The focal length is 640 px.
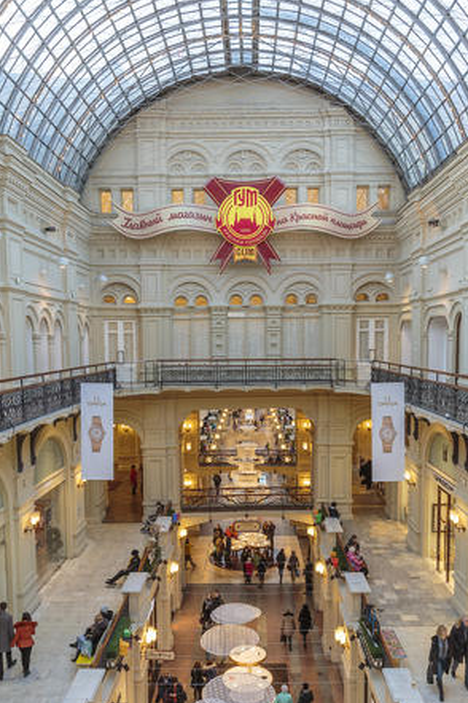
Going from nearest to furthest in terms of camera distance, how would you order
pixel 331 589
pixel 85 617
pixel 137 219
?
1. pixel 85 617
2. pixel 331 589
3. pixel 137 219

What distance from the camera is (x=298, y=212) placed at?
86.8ft

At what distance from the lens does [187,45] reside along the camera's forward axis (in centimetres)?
2700

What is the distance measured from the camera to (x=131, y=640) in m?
14.6

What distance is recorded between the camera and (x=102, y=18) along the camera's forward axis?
75.6ft

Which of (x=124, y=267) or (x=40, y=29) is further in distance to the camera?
(x=124, y=267)

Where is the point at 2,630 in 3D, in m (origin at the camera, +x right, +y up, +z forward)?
(-4.64, -5.58, 12.60)

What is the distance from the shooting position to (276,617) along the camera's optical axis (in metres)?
22.2

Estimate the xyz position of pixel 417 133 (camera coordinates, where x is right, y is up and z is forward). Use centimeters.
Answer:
(682, 804, 2445)

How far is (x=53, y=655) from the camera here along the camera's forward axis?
44.8ft

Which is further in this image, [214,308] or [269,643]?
[214,308]

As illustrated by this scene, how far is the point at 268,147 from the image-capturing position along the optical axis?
28.0 m

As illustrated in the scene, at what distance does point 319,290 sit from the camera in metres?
27.9

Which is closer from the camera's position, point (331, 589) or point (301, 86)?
point (331, 589)

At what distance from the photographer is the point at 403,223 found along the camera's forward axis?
2605 centimetres

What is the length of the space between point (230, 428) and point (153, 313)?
80.3 ft

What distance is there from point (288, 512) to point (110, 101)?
18.3 meters

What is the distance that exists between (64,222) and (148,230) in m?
3.84

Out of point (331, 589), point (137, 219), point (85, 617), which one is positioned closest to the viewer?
point (85, 617)

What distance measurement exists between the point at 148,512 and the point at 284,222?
13024 millimetres

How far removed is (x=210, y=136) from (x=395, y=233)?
8791 millimetres

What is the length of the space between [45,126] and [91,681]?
18978mm

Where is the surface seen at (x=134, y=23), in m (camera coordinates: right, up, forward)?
(-3.65, 12.01, 24.72)
